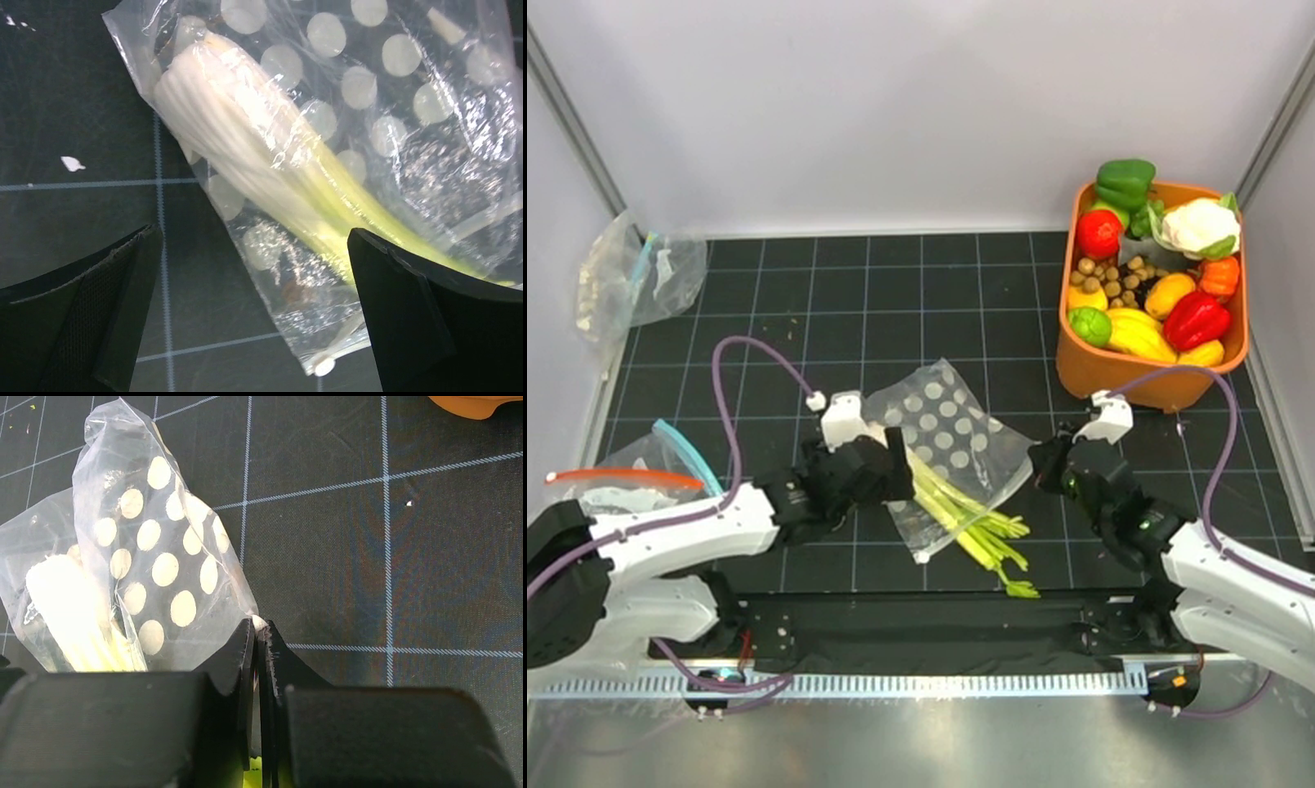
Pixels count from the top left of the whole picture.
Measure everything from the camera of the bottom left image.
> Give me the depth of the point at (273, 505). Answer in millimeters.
It's about 238 millimeters away.
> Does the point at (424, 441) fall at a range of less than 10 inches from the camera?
yes
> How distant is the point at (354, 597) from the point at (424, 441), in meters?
That's roughly 0.106 meters.
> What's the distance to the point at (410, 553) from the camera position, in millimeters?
Looks like 190 millimeters.
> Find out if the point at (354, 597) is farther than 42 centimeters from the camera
no
